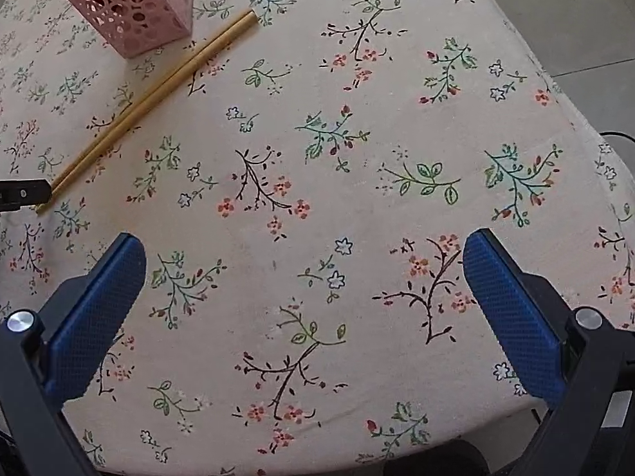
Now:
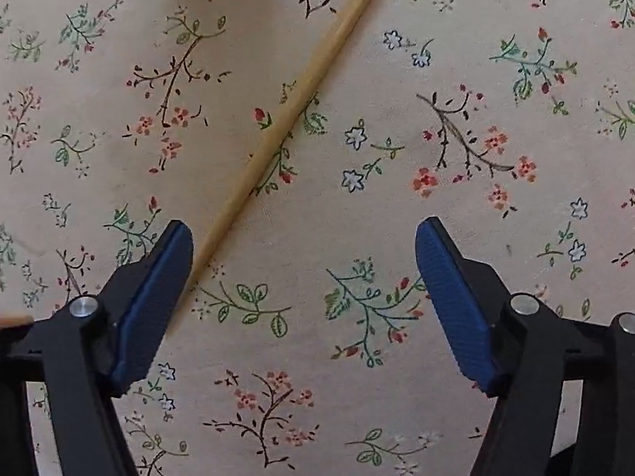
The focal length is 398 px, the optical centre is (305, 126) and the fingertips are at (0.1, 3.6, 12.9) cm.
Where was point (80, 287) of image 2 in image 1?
[31, 249]
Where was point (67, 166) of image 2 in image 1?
[43, 172]
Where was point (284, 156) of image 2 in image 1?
[152, 180]
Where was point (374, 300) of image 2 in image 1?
[179, 280]
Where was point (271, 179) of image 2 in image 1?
[142, 193]
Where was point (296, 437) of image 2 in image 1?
[120, 372]
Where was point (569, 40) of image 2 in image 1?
[368, 115]
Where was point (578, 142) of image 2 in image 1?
[354, 194]
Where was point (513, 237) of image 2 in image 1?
[279, 257]
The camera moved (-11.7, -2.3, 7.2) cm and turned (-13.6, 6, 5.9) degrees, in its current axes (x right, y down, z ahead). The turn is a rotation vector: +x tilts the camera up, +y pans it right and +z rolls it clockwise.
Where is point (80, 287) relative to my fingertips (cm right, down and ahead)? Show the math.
In image 1: (31, 249)
Lens distortion: too large to triangulate
Depth by eye ≈ 17.3 cm
Right of the camera ≈ -11.9 cm
Down from the camera ≈ 8.5 cm
Offset = (right, down, depth) − fingertips = (-11.9, 8.5, 17.3) − (0.1, 3.6, 12.9) = (-12.0, 4.9, 4.4) cm
If I closed now, would that point be between the fingertips? no
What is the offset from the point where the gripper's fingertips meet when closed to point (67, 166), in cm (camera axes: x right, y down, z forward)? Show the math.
In image 1: (43, 172)
Lens distortion: too large to triangulate
Depth by eye ≈ 19.1 cm
Right of the camera ≈ -13.2 cm
Down from the camera ≈ 2.2 cm
Offset = (right, down, depth) − fingertips = (-13.2, 2.2, 19.1) − (0.1, 3.6, 12.9) = (-13.3, -1.4, 6.2) cm
If I closed now, would that point be between the fingertips? no
